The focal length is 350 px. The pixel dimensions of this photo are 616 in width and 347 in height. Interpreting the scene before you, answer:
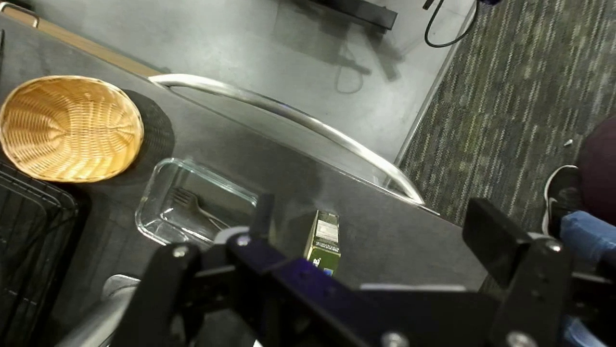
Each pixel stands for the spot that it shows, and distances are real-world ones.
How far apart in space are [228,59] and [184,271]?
1472mm

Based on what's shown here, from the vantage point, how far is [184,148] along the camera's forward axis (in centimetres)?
58.1

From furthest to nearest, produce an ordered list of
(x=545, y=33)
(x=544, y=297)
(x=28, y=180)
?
(x=545, y=33) > (x=28, y=180) > (x=544, y=297)

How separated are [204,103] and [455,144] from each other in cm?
113.7

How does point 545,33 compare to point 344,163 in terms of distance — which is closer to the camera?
point 344,163

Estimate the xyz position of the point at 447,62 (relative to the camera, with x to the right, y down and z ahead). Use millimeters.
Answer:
(545, -438, 1393)

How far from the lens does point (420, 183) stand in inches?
57.33

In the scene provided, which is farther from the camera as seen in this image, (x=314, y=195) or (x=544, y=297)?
(x=314, y=195)

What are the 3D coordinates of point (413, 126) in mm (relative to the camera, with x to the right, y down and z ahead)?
(421, -195, 1430)

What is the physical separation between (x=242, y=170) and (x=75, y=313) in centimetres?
41.1

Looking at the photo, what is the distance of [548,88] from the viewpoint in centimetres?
138.6

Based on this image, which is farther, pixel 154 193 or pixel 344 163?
pixel 344 163

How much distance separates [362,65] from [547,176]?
2.856 feet

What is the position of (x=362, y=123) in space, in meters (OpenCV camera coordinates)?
(0.217, -0.207, 1.445)

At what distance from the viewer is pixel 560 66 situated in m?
1.374

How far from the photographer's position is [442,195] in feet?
4.789

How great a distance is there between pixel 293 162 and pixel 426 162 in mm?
1012

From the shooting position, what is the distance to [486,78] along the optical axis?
1395mm

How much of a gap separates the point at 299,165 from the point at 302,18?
103.6 cm

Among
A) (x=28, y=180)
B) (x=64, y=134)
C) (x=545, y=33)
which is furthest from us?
(x=545, y=33)

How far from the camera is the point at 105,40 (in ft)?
4.821

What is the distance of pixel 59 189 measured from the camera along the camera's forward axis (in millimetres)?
556

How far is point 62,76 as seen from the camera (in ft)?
1.704
